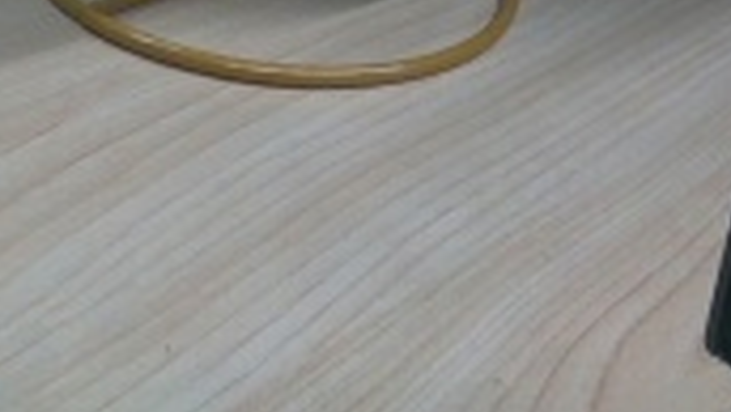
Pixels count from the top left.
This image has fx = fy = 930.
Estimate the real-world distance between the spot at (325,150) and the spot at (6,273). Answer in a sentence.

The actual distance between the spot at (325,150) and the spot at (6,273) is close to 0.084 m.

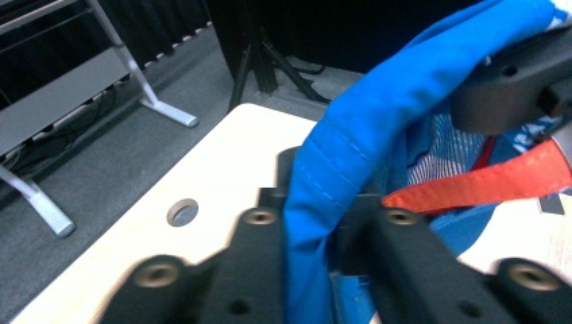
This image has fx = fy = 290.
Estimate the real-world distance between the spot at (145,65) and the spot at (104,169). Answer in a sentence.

The actual distance between the spot at (145,65) and the spot at (104,169) is close to 0.983 m.

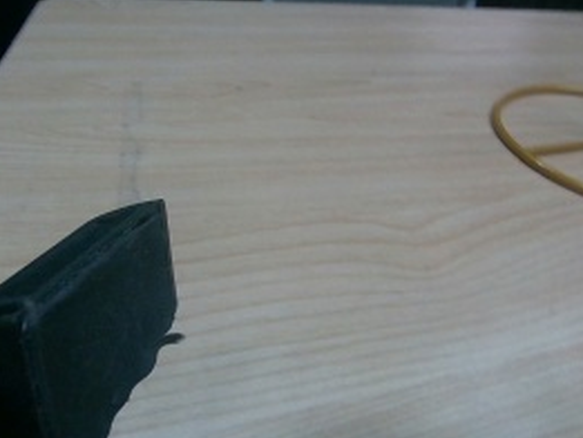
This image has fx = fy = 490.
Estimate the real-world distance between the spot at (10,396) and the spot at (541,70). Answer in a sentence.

The actual distance between the spot at (10,396) and the spot at (541,70) is close to 0.432 m.

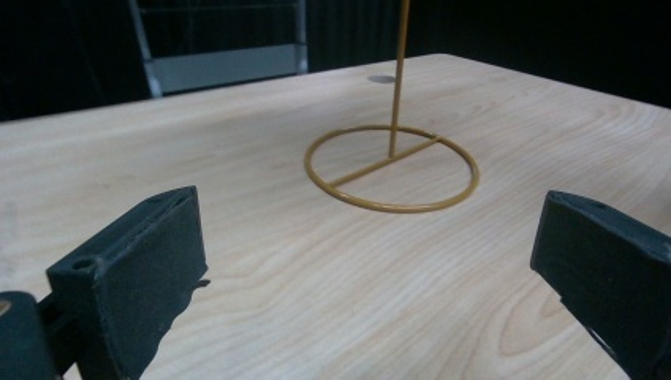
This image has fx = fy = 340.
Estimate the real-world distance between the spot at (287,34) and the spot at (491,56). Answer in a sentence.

The actual distance between the spot at (287,34) and the spot at (491,56) is close to 1.233 m.

